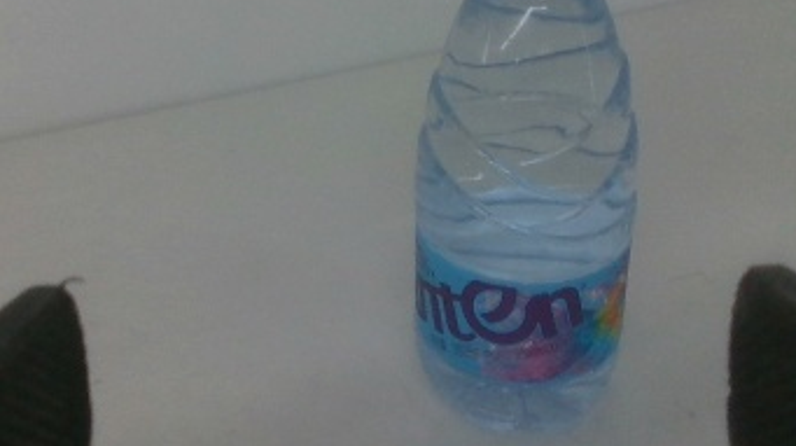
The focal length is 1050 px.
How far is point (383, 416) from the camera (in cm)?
33.1
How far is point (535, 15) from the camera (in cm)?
27.5
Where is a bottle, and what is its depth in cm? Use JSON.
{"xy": [526, 201], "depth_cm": 28.4}
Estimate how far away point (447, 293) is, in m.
0.309
